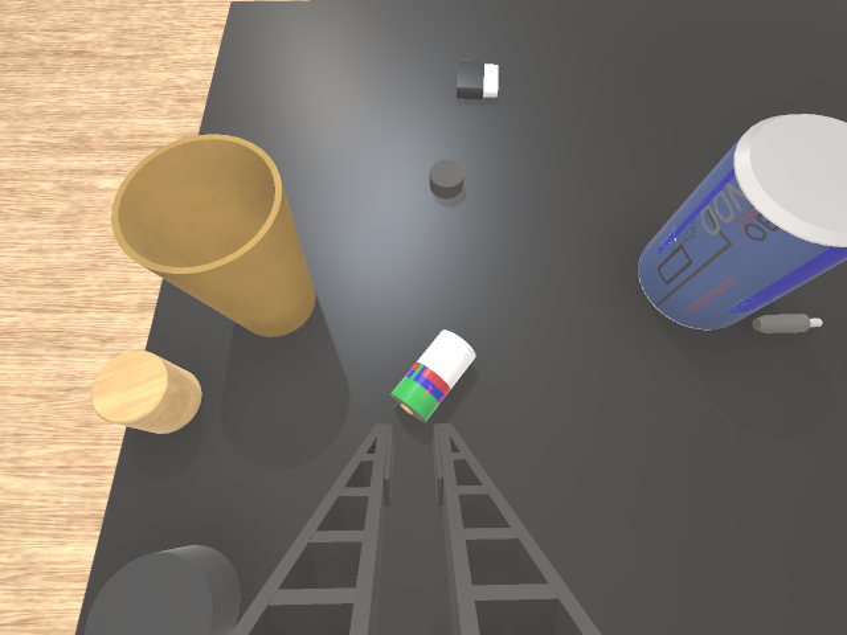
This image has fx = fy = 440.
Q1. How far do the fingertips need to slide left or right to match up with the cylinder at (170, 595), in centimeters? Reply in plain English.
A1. The side offset from the fingertips to the cylinder at (170, 595) works out to 11.3 centimeters left.

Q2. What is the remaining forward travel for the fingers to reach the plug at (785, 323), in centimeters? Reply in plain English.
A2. The approach-axis offset between the TCP and the plug at (785, 323) is 12.2 centimeters.

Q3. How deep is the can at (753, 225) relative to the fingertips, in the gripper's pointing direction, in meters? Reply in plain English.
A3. Depth-wise, along the approach, the can at (753, 225) lies in front of the fingers by 0.069 meters.

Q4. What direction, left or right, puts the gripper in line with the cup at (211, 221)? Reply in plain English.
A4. Compared with the jaws, the cup at (211, 221) is off to the left.

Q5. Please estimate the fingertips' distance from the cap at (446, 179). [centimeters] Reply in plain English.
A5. The cap at (446, 179) is located 21.7 centimeters from the end effector's fingertips.

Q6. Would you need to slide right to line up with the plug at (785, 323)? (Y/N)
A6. Y.

